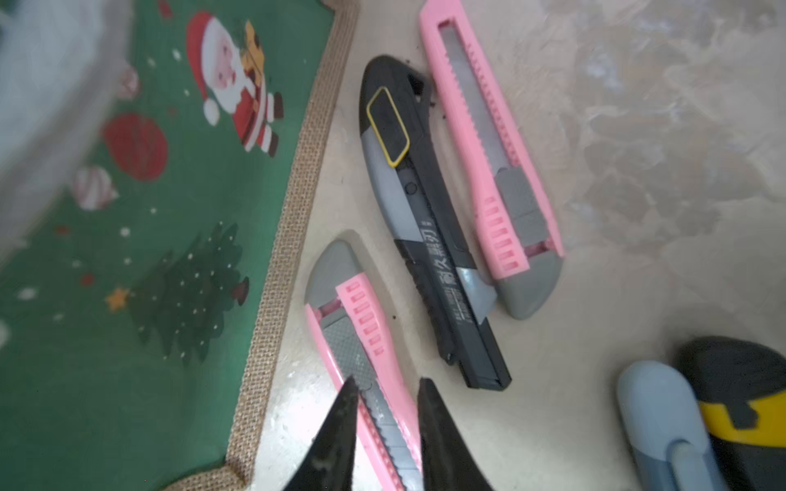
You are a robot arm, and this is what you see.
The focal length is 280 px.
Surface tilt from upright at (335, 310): 87°
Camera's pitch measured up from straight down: 7°
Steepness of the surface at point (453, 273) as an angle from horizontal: 5°
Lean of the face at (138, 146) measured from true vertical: 3°
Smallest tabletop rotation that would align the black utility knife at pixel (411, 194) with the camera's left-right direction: 74°
